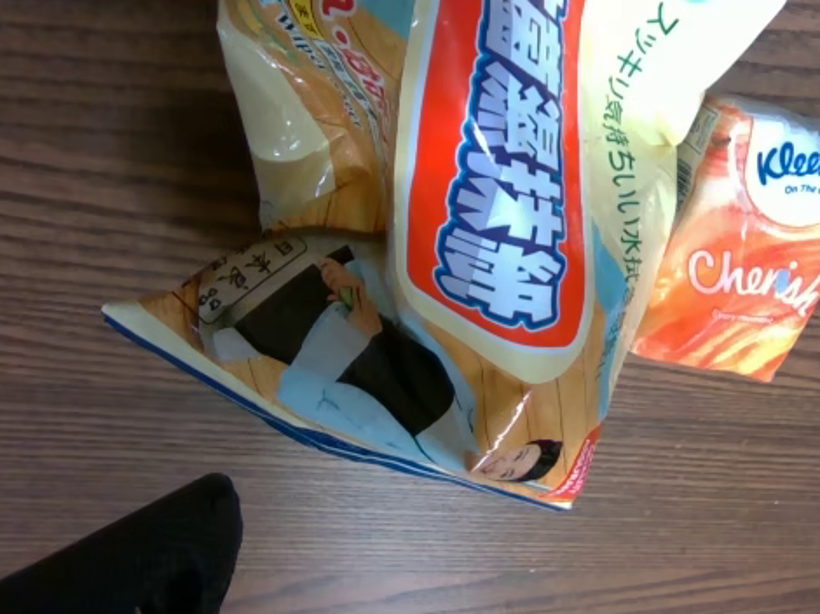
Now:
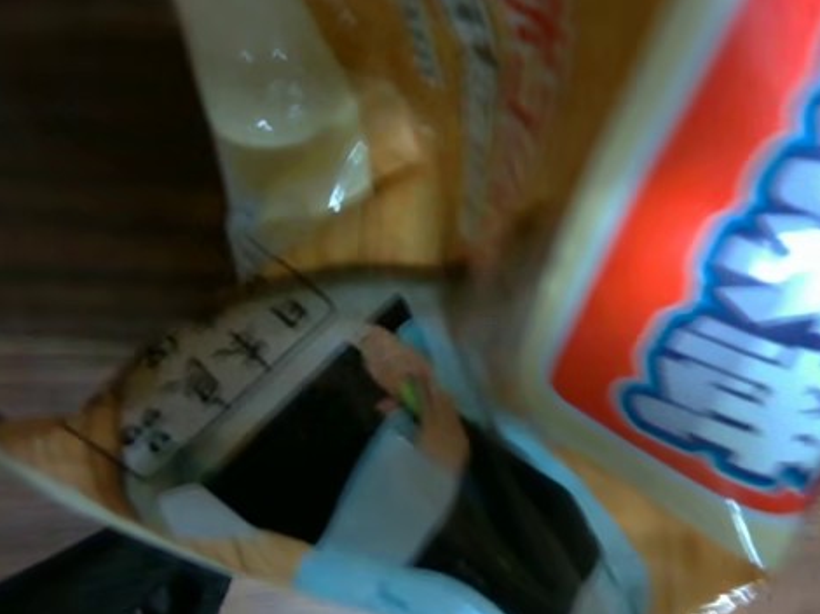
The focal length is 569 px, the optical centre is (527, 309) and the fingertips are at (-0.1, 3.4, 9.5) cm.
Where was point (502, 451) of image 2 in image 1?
[405, 337]
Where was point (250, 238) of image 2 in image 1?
[270, 216]
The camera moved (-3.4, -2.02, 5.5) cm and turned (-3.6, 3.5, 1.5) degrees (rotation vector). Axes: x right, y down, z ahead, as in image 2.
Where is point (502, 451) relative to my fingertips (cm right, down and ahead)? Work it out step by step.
In image 1: (405, 337)
Lens distortion: small
Without the rotation = (405, 337) rotated by (3.6, -3.5, -1.5) degrees = (369, 305)
Disparity in y = 305 - 451 = -146 px
Pixels from centre = 305 - 309 = -4 px
Depth = (focal length * move down - pixels from centre * move ahead) / disparity = (569 * (-2.02) - (-4) * 5.5) / (-146) = (-1149.38 - (-22)) / (-146) = -1127.38 / (-146) = 7.7 cm
Right of the camera = (x - centre x) * depth / focal length = (502 - 527) * 7.7 / 569 = -0.3 cm
Down from the camera = (y - centre y) * depth / focal length = (451 - 309) * 7.7 / 569 = 1.9 cm
Offset = (right, down, depth) - fingertips = (-0.3, 1.9, 7.7) - (-0.1, 3.4, 9.5) = (-0.2, -1.5, -1.8) cm
Between the fingers? no
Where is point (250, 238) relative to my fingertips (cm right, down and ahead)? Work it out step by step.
In image 1: (270, 216)
Lens distortion: small
Without the rotation = (270, 216) rotated by (3.6, -3.5, -1.5) degrees = (220, 183)
Disparity in y = 183 - 238 = -55 px
Pixels from centre = 183 - 309 = -126 px
Depth = (focal length * move down - pixels from centre * move ahead) / disparity = (569 * (-2.02) - (-126) * 5.5) / (-55) = (-1149.38 - (-693)) / (-55) = -456.38 / (-55) = 8.3 cm
Right of the camera = (x - centre x) * depth / focal length = (250 - 527) * 8.3 / 569 = -4.0 cm
Down from the camera = (y - centre y) * depth / focal length = (238 - 309) * 8.3 / 569 = -1.0 cm
Offset = (right, down, depth) - fingertips = (-4.0, -1.0, 8.3) - (-0.1, 3.4, 9.5) = (-3.9, -4.4, -1.2) cm
Between the fingers? no
